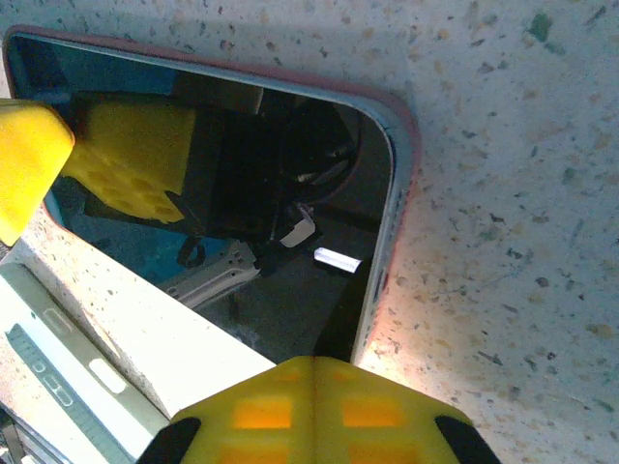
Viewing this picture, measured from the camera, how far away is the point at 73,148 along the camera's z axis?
0.122 meters

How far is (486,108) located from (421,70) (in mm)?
15

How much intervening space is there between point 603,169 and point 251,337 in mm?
105

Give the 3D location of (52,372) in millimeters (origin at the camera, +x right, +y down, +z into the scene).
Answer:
(-166, 88, 241)

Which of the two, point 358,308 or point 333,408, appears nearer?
point 333,408

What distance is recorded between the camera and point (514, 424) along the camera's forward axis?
90 millimetres

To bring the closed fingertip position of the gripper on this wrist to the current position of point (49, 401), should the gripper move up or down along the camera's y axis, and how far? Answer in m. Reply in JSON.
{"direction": "down", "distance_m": 0.087}

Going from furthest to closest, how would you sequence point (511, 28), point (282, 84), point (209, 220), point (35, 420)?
point (35, 420) > point (209, 220) > point (282, 84) > point (511, 28)

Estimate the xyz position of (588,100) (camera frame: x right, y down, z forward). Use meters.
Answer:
(0.047, -0.023, 0.064)

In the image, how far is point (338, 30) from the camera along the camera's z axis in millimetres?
82

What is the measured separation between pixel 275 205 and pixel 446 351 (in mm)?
57

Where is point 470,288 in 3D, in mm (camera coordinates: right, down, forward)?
(36, 12, 85)

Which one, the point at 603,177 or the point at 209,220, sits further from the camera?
the point at 209,220

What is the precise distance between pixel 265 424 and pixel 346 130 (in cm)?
6.2

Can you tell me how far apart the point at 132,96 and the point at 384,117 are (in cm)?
7.4

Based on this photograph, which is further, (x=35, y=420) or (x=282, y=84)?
(x=35, y=420)

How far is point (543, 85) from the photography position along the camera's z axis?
66 millimetres

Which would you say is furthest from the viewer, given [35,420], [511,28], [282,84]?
[35,420]

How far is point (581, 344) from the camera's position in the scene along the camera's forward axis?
77mm

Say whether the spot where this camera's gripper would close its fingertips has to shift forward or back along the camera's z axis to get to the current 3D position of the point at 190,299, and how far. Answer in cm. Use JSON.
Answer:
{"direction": "forward", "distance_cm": 4.7}

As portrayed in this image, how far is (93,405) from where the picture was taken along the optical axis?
22.8 centimetres

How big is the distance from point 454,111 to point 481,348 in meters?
0.054

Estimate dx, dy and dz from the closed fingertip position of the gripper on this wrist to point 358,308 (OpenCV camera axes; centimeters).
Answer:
(1.1, -1.6, 0.4)

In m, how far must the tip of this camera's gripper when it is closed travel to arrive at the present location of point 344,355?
0.012

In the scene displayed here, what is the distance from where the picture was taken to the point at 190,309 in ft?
0.470

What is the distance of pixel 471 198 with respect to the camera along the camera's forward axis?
0.079m

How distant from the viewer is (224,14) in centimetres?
9.5
